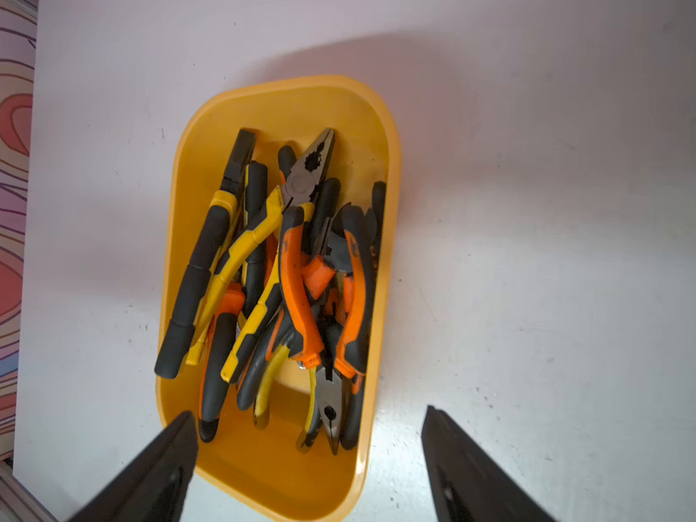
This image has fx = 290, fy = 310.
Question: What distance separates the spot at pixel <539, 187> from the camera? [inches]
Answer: The depth is 7.7 in.

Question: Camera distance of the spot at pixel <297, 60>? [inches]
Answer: The depth is 10.2 in.

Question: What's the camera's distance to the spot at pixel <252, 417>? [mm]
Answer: 240 mm, roughly.

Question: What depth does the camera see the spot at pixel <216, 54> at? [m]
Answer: It's 0.291 m away.

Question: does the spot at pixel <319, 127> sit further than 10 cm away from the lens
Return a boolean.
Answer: True

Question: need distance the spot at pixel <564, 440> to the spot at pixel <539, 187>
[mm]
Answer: Best guess: 143 mm.

